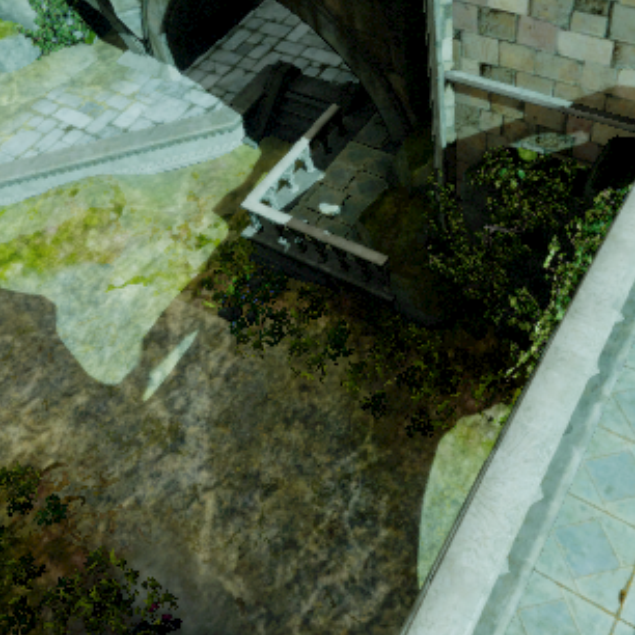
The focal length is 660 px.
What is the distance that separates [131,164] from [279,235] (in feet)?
19.8

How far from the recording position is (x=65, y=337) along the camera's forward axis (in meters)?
16.5

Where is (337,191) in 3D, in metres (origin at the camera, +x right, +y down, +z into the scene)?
(0.52, -3.01, 15.48)

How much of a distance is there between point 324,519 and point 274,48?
13457mm

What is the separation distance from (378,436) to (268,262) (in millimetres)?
5160

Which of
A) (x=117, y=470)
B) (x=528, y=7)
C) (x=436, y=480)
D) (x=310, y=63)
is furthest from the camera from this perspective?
(x=310, y=63)

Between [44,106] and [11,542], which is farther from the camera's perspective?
[44,106]

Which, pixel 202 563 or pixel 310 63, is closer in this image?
pixel 202 563

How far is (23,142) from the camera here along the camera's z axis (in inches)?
742

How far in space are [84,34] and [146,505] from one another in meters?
15.1

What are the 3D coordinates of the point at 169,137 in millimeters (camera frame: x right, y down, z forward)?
(-3876, -4850, 17793)

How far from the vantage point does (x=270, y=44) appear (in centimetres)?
1941

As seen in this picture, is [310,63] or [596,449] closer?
[596,449]

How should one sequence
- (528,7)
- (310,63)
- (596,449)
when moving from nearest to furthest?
(596,449), (528,7), (310,63)

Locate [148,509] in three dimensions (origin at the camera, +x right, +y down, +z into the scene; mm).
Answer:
(-3267, 3734, 13939)

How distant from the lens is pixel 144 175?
18561 mm

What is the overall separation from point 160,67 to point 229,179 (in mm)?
4483

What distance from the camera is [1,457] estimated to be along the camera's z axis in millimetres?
14979

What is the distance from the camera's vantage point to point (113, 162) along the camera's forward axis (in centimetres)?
1833

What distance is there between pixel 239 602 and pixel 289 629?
41.3 inches

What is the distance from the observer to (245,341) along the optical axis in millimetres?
15075

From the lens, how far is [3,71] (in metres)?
20.4

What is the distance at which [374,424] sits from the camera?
13351mm
